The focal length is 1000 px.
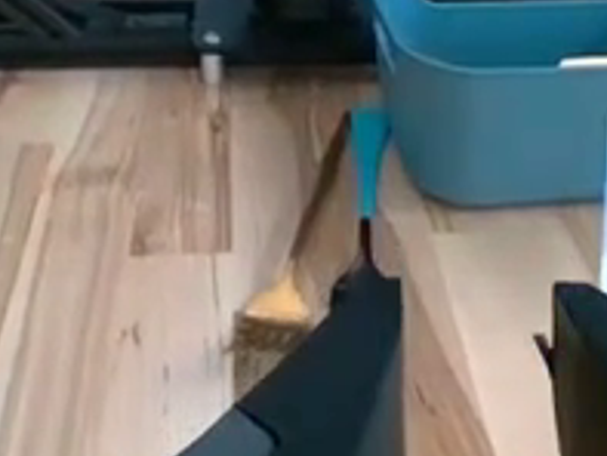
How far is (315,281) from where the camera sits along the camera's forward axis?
42.4cm

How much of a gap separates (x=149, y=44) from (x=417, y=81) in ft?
0.66

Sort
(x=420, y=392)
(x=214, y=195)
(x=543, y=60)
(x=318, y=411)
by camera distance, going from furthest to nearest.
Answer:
(x=543, y=60), (x=214, y=195), (x=420, y=392), (x=318, y=411)

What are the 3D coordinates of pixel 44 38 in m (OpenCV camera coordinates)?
(-0.147, -0.109, 0.579)

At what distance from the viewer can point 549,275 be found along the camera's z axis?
42.8cm

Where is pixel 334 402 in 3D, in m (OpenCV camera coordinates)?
(0.003, 0.013, 0.075)

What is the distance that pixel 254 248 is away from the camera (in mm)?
444

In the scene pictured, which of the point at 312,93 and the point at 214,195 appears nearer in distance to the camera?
the point at 214,195

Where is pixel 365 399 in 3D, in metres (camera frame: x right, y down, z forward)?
(0.005, 0.013, 0.076)

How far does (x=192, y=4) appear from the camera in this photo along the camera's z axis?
0.61 metres

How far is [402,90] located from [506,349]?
135 mm

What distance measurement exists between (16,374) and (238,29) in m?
0.27

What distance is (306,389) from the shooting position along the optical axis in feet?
0.26

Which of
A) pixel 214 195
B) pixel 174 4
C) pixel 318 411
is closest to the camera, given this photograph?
pixel 318 411

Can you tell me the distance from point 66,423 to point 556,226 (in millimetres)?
232

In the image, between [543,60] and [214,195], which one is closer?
[214,195]

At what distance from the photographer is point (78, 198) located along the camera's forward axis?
47.5cm

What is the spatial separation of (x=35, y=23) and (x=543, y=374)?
0.36 meters

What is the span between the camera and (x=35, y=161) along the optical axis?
500mm

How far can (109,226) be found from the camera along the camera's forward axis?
45.7cm

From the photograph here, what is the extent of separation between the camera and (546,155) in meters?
0.45

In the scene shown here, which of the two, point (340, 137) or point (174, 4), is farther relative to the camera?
point (174, 4)
